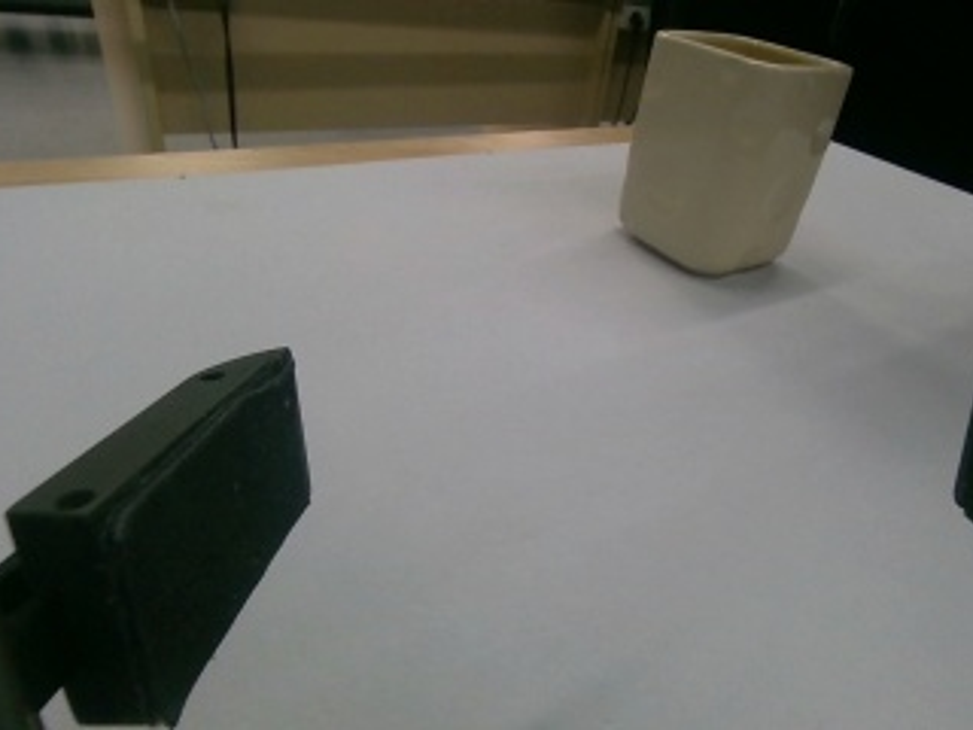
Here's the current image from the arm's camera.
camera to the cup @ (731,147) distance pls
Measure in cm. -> 31.2 centimetres.
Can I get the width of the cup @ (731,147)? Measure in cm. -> 9.9 centimetres.
